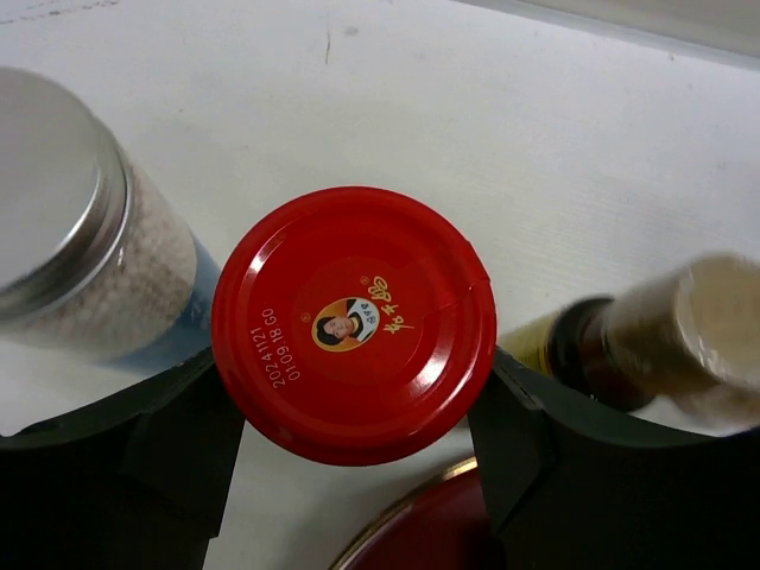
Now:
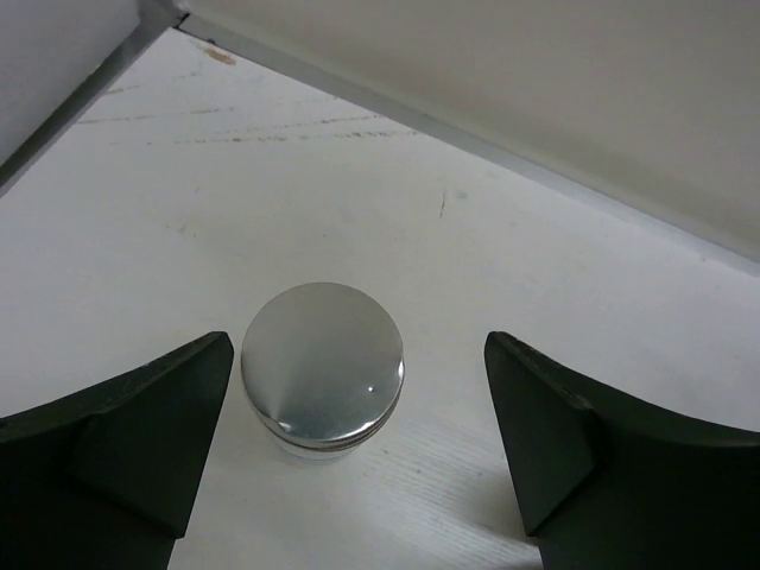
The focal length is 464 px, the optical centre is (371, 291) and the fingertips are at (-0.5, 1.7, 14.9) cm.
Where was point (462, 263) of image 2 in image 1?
[359, 112]
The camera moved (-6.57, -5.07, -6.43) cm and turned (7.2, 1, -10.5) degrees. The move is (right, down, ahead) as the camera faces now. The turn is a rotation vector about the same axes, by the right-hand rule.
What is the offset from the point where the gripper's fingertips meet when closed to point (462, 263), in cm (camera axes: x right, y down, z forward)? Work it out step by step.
Match in image 1: (359, 112)
Lens distortion: small
Without the rotation = (359, 112) rotated by (-7.2, -1, 10.5) degrees = (378, 176)
Shift in y = 176 − 263 = -87 px
Pixels from centre = 176 − 291 = -115 px
Depth = (focal length × move down − pixels from centre × move ahead) / shift = (464 × (-5.07) − (-115) × (-6.43)) / (-87) = (-2352.48 − 739.45) / (-87) = -3091.93 / (-87) = 35.5 cm
Right of the camera = (x − centre x) × depth / focal length = (462 − 371) × 35.5 / 464 = 7.0 cm
Down from the camera = (y − centre y) × depth / focal length = (263 − 291) × 35.5 / 464 = -2.1 cm
Offset = (right, down, depth) − fingertips = (7.0, -2.1, 35.5) − (-0.5, 1.7, 14.9) = (7.5, -3.8, 20.6) cm
Between the fingers? no
